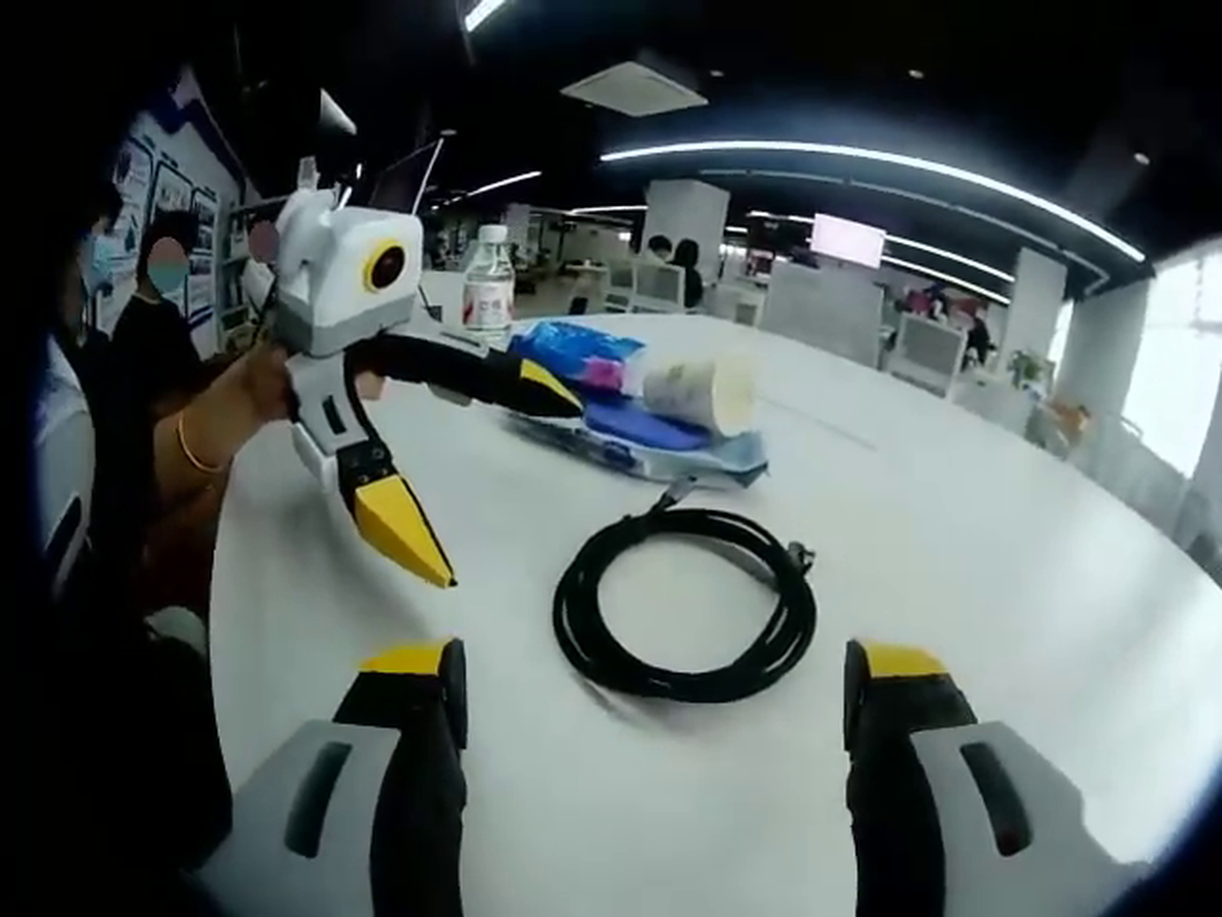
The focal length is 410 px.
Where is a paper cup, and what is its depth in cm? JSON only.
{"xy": [707, 392], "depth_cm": 31.4}
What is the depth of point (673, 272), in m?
3.02
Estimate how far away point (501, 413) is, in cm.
36.6
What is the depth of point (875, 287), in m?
1.26
